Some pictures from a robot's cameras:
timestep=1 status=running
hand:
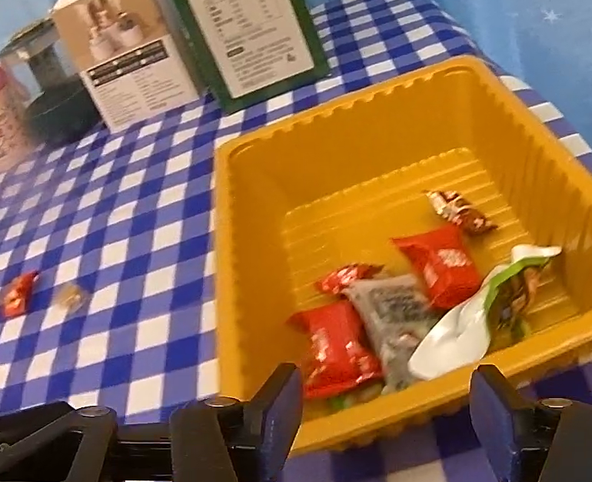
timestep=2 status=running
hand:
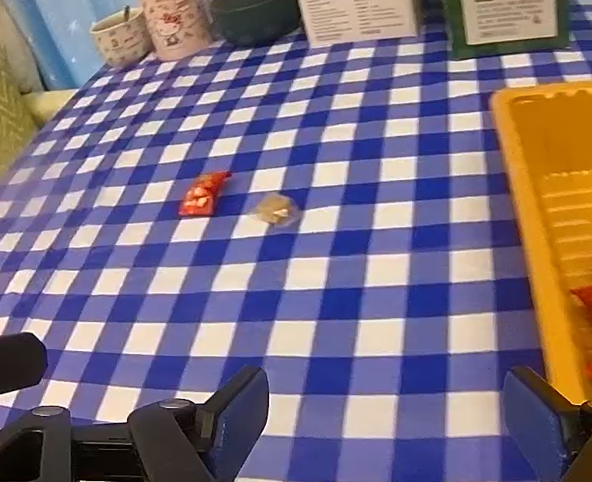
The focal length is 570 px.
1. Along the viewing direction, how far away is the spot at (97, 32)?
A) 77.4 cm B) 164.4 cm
A
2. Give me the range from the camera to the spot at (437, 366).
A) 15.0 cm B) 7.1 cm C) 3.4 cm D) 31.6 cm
D
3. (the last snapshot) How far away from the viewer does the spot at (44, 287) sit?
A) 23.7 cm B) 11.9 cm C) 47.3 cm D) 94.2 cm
C
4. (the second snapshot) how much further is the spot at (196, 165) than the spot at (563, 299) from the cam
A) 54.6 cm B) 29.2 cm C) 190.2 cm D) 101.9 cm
B
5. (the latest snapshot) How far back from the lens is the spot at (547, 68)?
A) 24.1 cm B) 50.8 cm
B
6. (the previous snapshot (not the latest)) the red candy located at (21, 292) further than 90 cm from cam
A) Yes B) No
B
